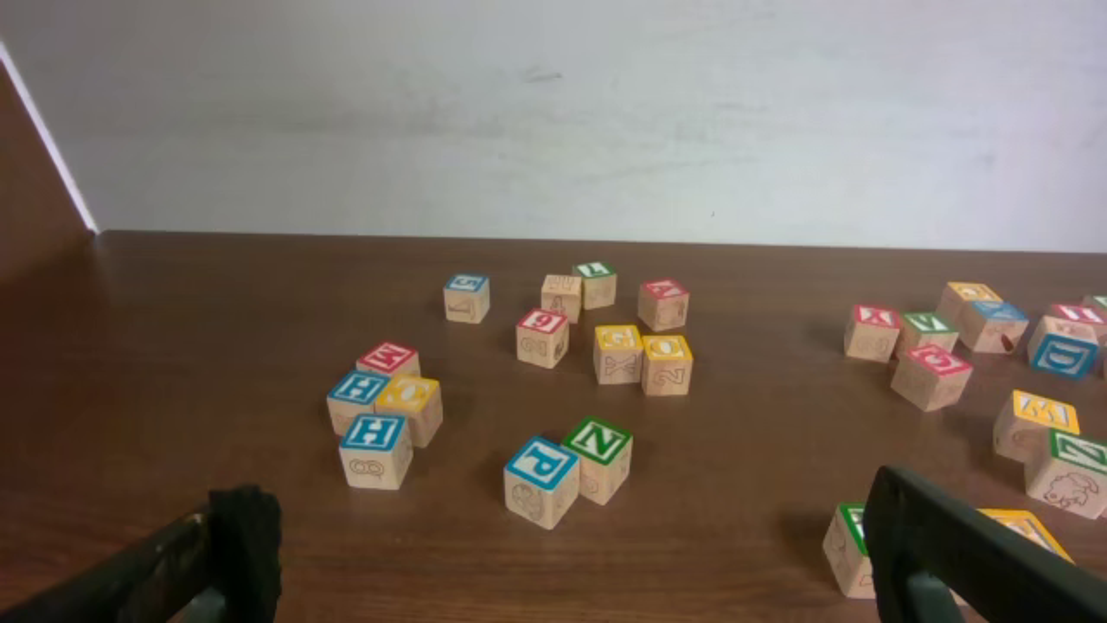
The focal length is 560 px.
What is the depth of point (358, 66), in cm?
54.5
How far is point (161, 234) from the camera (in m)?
0.64
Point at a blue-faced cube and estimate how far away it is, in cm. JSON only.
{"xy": [543, 468], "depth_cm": 29.0}
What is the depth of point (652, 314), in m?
0.46
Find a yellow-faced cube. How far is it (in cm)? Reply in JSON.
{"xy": [666, 366], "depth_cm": 37.9}
